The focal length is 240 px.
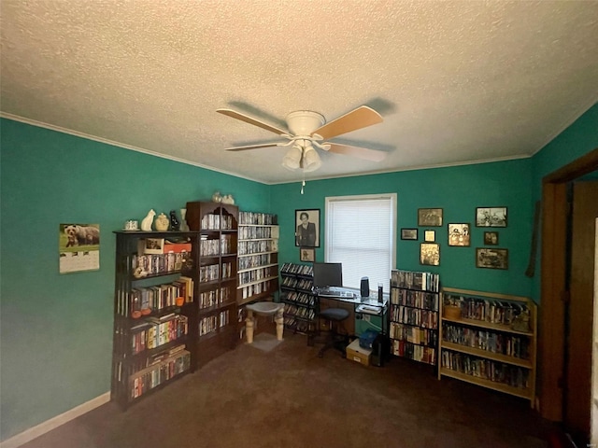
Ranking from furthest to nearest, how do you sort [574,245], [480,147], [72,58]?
[480,147]
[574,245]
[72,58]

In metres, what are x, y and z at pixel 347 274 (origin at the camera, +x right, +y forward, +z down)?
(0.76, 3.82, 0.80)

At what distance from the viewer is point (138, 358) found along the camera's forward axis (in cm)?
239

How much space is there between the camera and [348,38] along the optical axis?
40.3 inches

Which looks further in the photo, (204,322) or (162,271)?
(204,322)

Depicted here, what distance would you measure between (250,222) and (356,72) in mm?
2919

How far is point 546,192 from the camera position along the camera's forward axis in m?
2.22

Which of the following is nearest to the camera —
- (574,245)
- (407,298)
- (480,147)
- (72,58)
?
(72,58)

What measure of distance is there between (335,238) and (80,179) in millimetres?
3168

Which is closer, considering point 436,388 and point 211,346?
point 436,388

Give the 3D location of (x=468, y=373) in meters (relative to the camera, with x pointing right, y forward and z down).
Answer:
(1.87, 2.67, 1.65)

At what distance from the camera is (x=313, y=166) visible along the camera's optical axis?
6.00 feet

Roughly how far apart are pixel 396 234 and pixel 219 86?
2.86 metres

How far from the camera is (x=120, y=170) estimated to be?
2.45 metres

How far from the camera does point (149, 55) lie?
1152 millimetres

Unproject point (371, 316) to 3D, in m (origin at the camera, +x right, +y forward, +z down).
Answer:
(1.05, 3.50, 1.34)

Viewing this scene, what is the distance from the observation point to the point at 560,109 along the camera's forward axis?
162cm

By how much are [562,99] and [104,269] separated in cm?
376

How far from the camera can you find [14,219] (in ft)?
6.02

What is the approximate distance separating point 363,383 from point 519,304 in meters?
1.90

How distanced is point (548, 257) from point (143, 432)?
12.4 ft

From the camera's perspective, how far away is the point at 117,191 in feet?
7.95

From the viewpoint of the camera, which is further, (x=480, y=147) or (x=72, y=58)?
(x=480, y=147)
